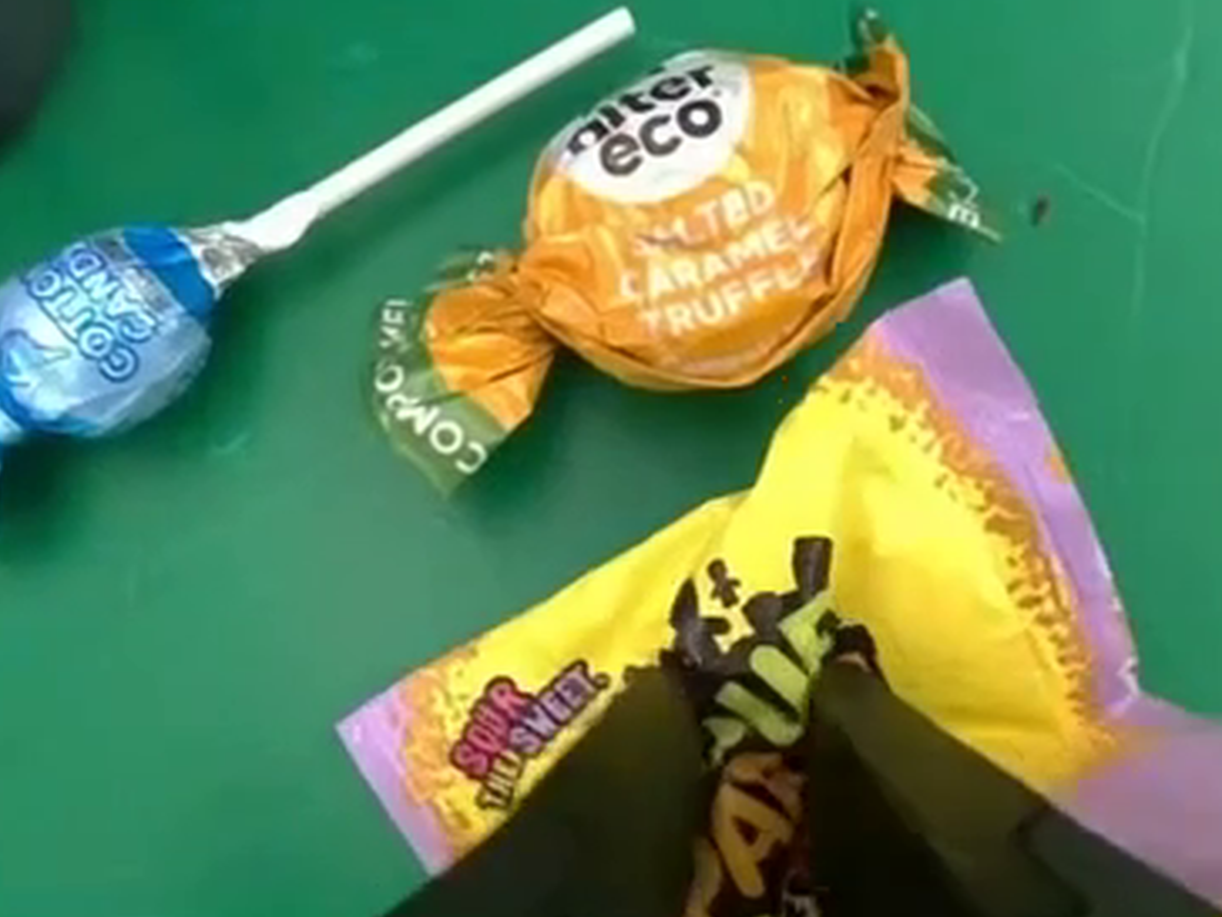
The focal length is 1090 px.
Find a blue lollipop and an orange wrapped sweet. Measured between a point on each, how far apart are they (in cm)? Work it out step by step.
Blue lollipop: at (95, 320), depth: about 10.6 cm
Orange wrapped sweet: at (693, 223), depth: about 9.6 cm
Gap in the image plane: about 5.8 cm
Depth gap = 10.6 - 9.6 = 1.0 cm
Distance = sqrt(gap in the image plane^2 + depth gap^2) = sqrt(5.8^2 + 1.0^2) = 5.9 cm
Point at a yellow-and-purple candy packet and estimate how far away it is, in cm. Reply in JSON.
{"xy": [931, 559], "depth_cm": 9.7}
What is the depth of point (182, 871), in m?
0.11
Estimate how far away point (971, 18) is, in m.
0.12
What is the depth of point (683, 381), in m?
0.10
